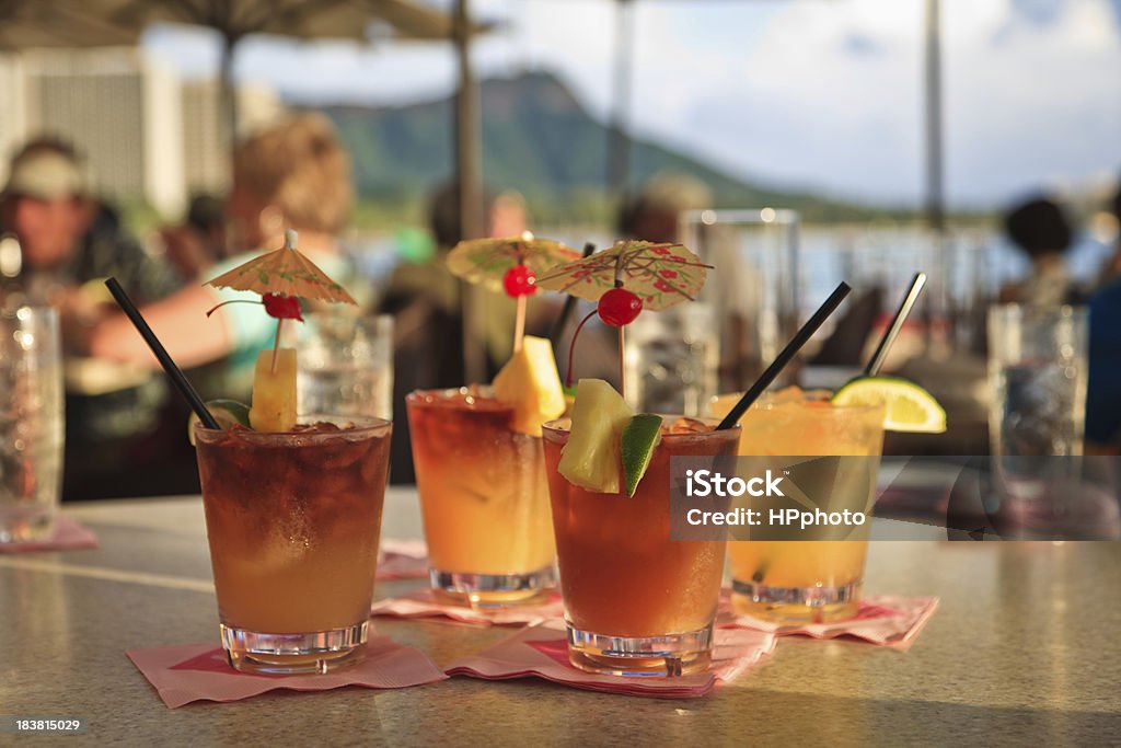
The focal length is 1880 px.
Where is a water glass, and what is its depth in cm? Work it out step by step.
Pixel: (1036, 399)
Opposite edges: (1033, 504), (1038, 309)
Apparent size = sqrt((1038 - 1033)**2 + (504 - 309)**2) = 195 px
Actual size ~ 13.9 cm
Depth = focal length * actual size / apparent size = 1880 * 13.9 / 195 = 134.0 cm
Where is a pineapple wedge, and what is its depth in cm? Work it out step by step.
Pixel: (596, 437)
Opposite edges: (591, 490), (601, 379)
Apparent size = sqrt((601 - 591)**2 + (490 - 379)**2) = 111 px
Actual size ~ 5.0 cm
Depth = focal length * actual size / apparent size = 1880 * 5.0 / 111 = 84.7 cm
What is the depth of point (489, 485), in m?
1.021
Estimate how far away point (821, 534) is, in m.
0.996
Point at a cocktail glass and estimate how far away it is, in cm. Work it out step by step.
Pixel: (636, 564)
Opposite edges: (640, 674), (665, 421)
Apparent size = sqrt((665 - 640)**2 + (674 - 421)**2) = 254 px
Actual size ~ 11.8 cm
Depth = focal length * actual size / apparent size = 1880 * 11.8 / 254 = 87.3 cm
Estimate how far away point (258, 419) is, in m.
0.906
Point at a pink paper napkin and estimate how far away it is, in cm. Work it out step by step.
Pixel: (558, 669)
Opposite edges: (453, 663), (769, 652)
Apparent size = sqrt((769 - 453)**2 + (663 - 652)**2) = 316 px
Actual size ~ 15.2 cm
Depth = focal length * actual size / apparent size = 1880 * 15.2 / 316 = 90.4 cm
